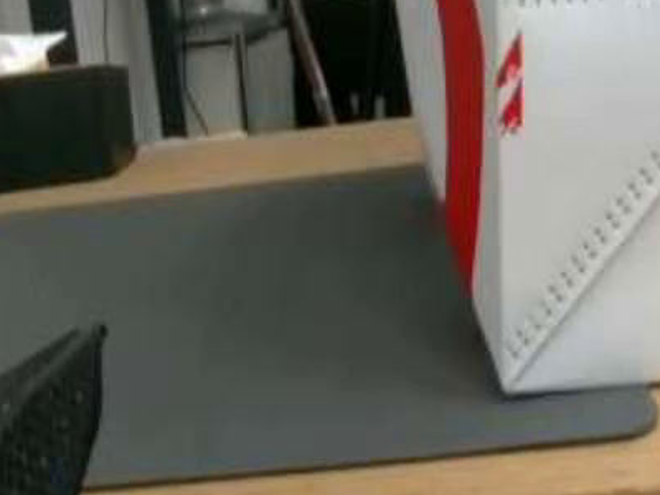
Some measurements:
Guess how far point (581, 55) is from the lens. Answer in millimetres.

239

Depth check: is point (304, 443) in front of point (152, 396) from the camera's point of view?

yes

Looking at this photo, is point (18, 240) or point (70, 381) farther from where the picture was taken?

point (18, 240)

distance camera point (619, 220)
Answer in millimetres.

246

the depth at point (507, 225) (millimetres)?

247

